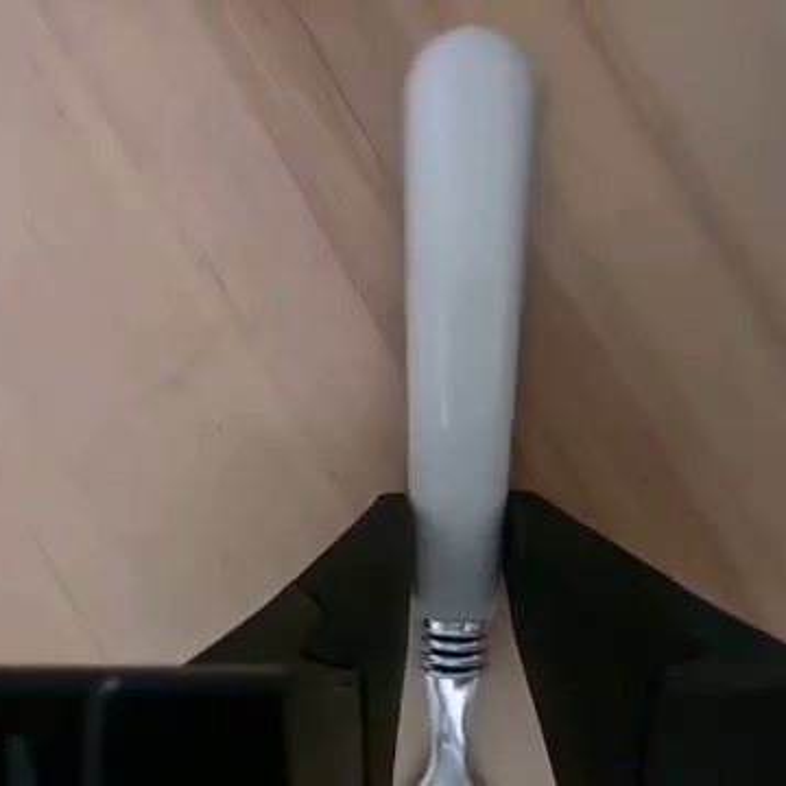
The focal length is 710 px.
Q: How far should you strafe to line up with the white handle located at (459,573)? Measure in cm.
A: left 0.2
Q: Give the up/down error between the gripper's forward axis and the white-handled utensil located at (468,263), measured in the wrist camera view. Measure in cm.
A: up 4.0
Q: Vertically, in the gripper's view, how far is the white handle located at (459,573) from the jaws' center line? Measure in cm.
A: down 0.2
